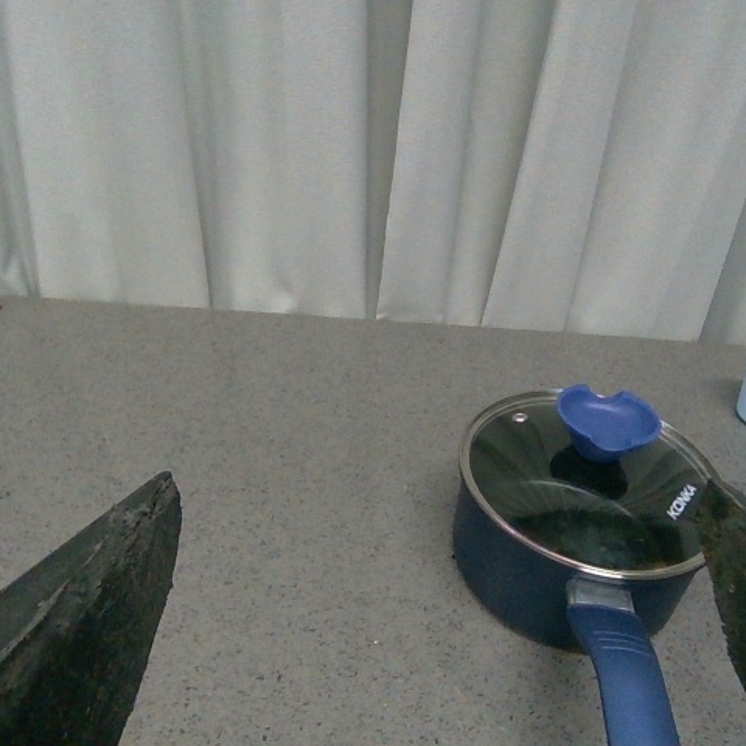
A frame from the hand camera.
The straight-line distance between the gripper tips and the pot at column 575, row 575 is 269 millimetres.
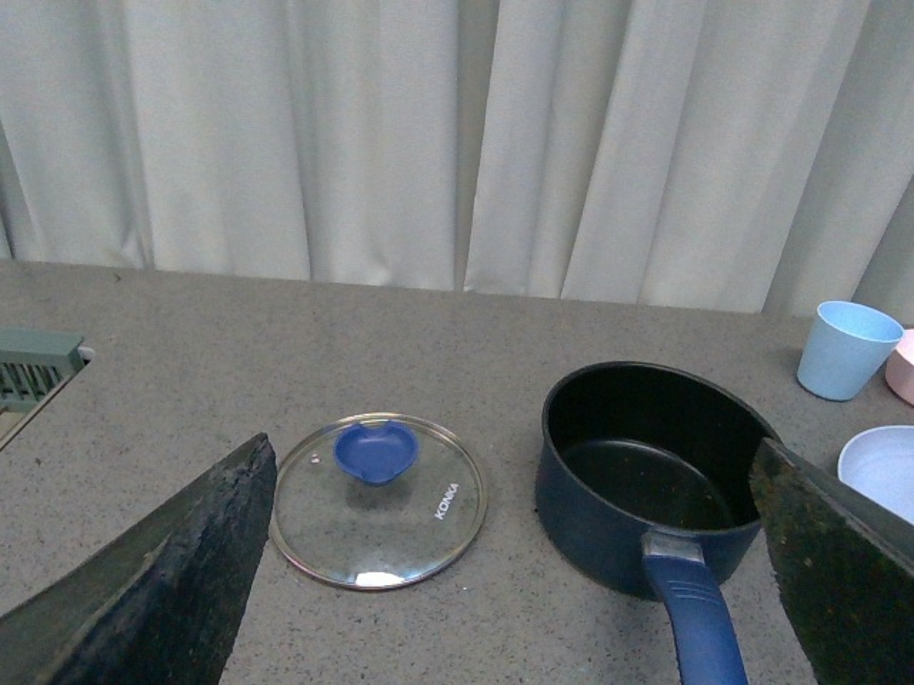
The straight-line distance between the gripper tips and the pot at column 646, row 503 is 385 millimetres.
